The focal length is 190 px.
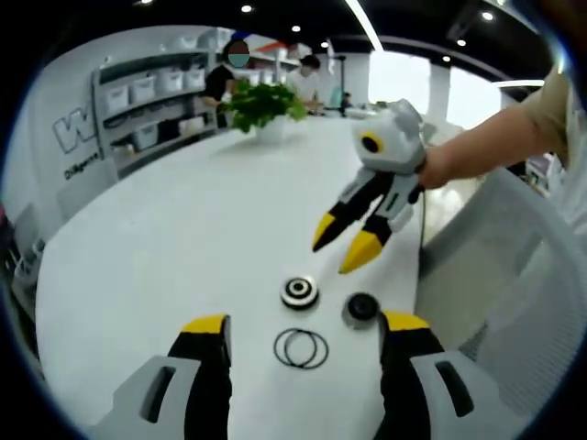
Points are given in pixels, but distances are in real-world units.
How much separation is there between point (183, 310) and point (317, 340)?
170 mm

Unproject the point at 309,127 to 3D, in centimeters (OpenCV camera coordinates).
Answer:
(6.0, -61.7, 113.0)

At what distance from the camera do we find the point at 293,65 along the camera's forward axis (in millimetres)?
2981

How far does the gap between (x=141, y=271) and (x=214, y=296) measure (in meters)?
0.160

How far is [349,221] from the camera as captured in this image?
0.240 meters

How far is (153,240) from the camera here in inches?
12.07

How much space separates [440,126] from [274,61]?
13.312ft

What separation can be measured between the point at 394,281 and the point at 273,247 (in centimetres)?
18.3

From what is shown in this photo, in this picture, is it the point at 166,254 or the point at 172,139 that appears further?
the point at 172,139

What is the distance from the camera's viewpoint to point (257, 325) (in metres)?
0.193

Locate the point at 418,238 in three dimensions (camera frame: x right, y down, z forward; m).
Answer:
(0.209, 0.024, 0.297)

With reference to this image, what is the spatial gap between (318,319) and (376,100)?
4.857 metres

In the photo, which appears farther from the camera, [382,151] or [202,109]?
[202,109]

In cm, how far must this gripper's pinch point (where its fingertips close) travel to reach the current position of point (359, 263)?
9.2

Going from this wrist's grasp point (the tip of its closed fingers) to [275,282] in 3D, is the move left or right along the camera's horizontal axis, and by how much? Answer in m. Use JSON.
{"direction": "left", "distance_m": 0.035}

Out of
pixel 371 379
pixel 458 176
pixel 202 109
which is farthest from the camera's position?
pixel 202 109

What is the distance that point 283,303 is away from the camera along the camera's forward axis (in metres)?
0.217

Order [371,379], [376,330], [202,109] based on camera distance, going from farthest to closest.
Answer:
[202,109] → [376,330] → [371,379]

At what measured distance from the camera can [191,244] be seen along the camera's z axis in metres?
0.299

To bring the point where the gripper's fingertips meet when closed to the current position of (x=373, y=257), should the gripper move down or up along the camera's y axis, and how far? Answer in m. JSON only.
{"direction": "up", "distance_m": 0.025}

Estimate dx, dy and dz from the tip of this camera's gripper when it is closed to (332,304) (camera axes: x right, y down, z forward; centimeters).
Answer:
(3.5, 3.6, 9.8)

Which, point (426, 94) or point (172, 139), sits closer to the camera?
point (172, 139)

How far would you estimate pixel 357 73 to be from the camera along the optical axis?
11.716 ft

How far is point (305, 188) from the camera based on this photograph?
0.446 m

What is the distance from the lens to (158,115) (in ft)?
5.670

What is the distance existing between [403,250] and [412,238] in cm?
4.1

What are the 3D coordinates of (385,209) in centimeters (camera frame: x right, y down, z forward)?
(8.9, -1.6, 18.9)
